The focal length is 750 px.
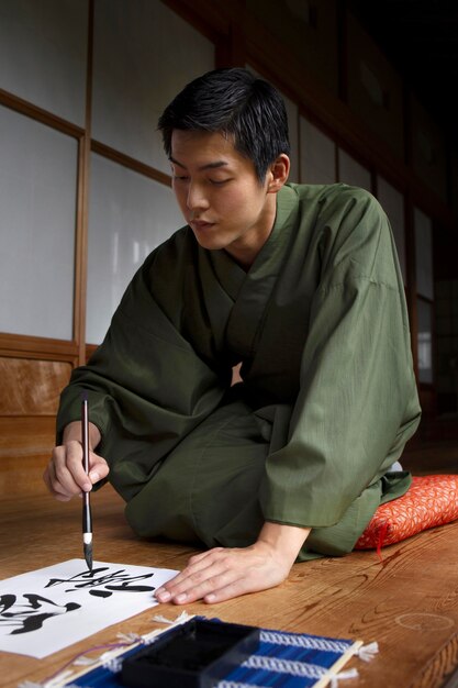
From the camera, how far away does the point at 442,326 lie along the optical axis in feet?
31.7

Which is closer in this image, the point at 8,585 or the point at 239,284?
the point at 8,585

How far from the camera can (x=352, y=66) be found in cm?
662

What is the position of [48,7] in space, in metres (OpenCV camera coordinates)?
(-0.83, -1.55, 3.45)

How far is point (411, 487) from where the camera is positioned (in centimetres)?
222

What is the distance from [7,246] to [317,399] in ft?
6.94

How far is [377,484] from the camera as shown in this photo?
6.17 feet

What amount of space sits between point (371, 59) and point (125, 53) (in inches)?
151

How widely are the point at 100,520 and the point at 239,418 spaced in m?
0.72

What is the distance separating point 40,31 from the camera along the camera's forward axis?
3.41 m

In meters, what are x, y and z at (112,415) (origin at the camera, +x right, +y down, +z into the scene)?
(-0.31, 0.19, 1.97)

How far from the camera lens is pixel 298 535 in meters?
1.41

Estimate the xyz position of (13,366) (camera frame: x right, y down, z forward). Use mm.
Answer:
(-936, 98, 3256)

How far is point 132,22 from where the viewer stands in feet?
12.9

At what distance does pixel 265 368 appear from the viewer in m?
1.91

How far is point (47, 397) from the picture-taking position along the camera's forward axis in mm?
3461

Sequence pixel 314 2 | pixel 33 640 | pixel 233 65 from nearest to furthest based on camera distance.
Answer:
pixel 33 640
pixel 233 65
pixel 314 2

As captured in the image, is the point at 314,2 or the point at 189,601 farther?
the point at 314,2

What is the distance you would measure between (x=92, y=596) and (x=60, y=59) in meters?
2.88

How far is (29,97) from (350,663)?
2949mm

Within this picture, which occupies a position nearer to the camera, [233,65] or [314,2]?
[233,65]

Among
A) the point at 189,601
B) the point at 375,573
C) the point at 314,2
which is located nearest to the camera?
the point at 189,601

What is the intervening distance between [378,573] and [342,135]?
5.44 metres
